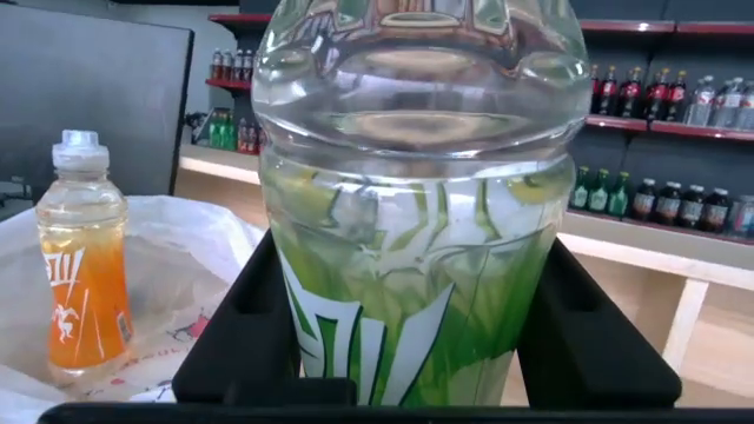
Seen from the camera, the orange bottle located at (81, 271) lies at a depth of 35.0 cm.
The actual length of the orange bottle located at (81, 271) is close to 22.9 cm.
